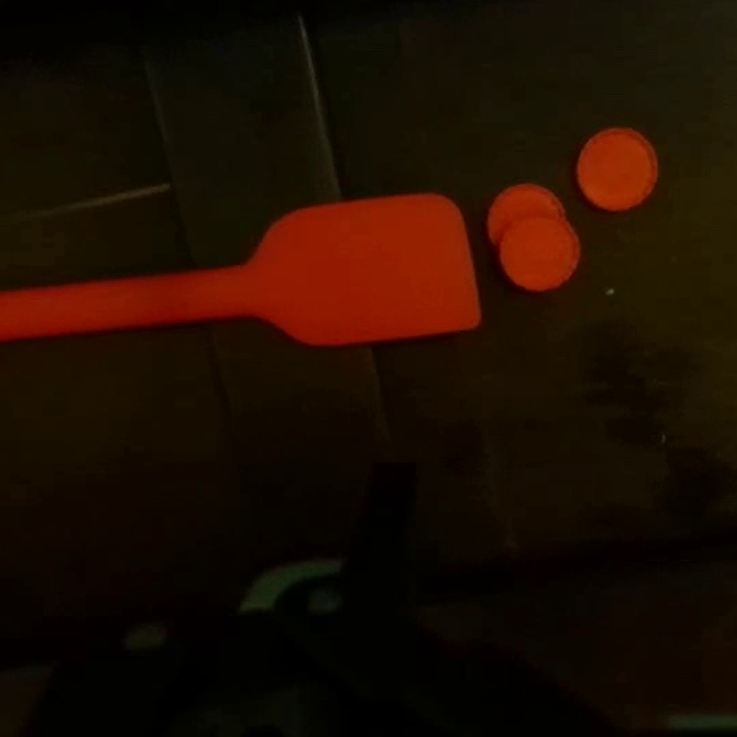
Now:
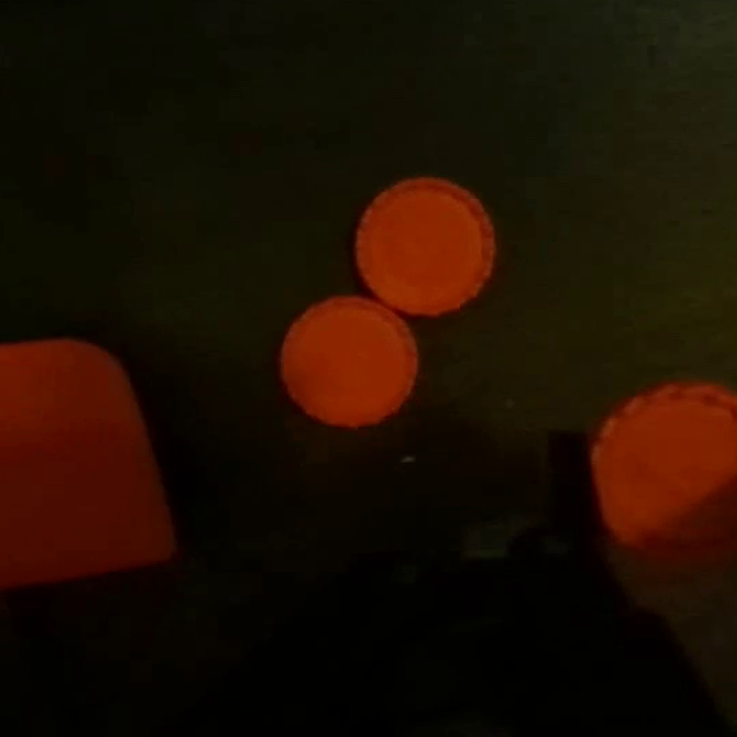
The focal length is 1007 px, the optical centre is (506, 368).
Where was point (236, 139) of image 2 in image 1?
[530, 89]
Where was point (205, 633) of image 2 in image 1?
[480, 388]
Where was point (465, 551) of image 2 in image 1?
[640, 347]
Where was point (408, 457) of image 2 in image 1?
[610, 286]
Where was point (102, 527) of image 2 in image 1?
[437, 306]
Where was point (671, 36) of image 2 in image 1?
out of view
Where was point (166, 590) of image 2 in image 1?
[461, 358]
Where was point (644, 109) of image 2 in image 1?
out of view
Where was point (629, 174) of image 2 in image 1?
out of view
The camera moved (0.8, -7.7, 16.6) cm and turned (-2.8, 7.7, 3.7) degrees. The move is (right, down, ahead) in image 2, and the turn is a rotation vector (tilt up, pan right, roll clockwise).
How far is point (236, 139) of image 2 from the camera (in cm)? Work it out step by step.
In image 1: (530, 89)
Lens distortion: small
Without the rotation = (530, 89) rotated by (2.8, -7.7, -3.7) degrees = (373, 36)
Disparity in x = 373 − 236 = 137 px
Pixels from centre = 373 − 506 = -133 px
Depth = (focal length × move right − pixels from centre × move ahead) / disparity = (1007 × 0.8 − (-133) × 16.6) / 137 = (805.6 − (-2207.8)) / 137 = 3013.4 / 137 = 22.0 cm
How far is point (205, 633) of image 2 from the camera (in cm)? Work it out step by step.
In image 1: (480, 388)
Lens distortion: small
Without the rotation = (480, 388) rotated by (2.8, -7.7, -3.7) degrees = (343, 345)
Disparity in y = 345 − 633 = -288 px
Pixels from centre = 345 − 368 = -23 px
Depth = (focal length × move down − pixels from centre × move ahead) / disparity = (1007 × (-7.7) − (-23) × 16.6) / (-288) = (-7753.9 − (-381.8)) / (-288) = -7372.1 / (-288) = 25.6 cm
